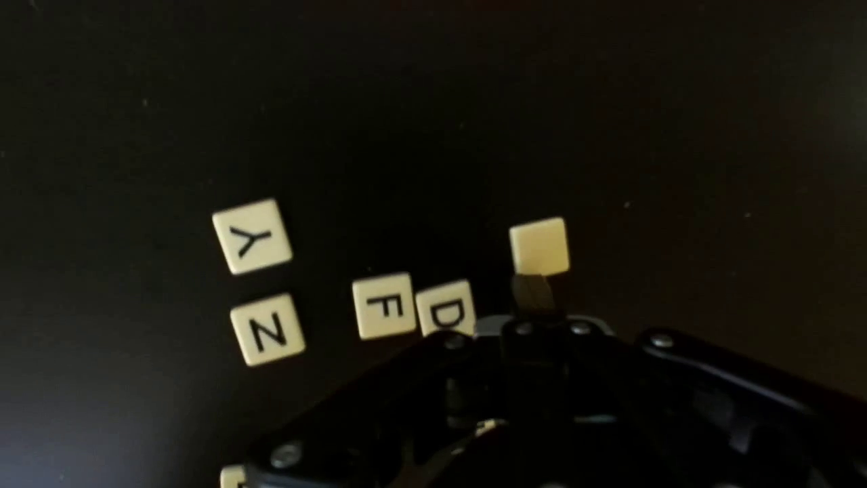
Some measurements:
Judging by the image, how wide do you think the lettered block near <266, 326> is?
Approximately 1.9 cm.
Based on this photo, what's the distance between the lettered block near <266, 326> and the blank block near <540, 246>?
Approximately 9.5 cm.
